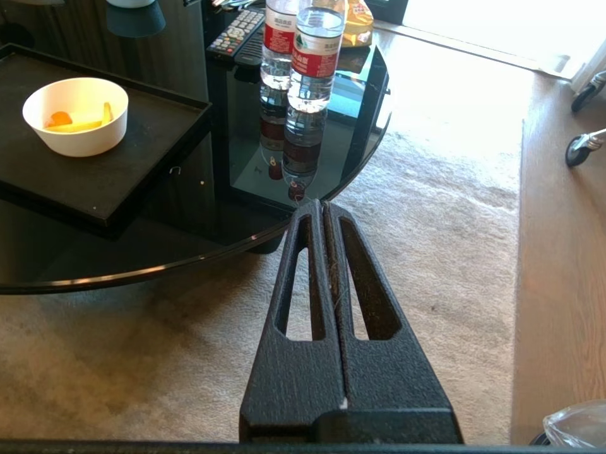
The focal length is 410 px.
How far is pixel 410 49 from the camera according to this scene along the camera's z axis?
170.8cm

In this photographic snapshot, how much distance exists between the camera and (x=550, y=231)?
1.140 metres

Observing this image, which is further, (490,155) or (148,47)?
(490,155)

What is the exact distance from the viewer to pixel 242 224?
0.459 m

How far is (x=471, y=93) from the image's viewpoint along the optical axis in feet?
5.035

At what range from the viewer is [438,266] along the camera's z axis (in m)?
1.012

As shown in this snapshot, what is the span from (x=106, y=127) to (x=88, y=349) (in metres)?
0.497

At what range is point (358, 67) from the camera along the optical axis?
28.08 inches

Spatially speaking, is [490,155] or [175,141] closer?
[175,141]

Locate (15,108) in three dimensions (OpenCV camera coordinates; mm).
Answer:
(-396, -163, 542)

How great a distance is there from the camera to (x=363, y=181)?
1174 mm

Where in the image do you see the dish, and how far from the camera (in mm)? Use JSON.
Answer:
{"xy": [76, 116], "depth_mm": 531}

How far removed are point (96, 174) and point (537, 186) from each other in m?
1.239

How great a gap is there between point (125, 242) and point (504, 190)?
111.8 centimetres

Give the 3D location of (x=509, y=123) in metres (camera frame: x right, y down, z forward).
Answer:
(0.723, -0.362, 1.439)

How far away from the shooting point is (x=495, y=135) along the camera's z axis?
1.381 meters

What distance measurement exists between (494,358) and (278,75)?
2.406 feet

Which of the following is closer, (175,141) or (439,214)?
(175,141)
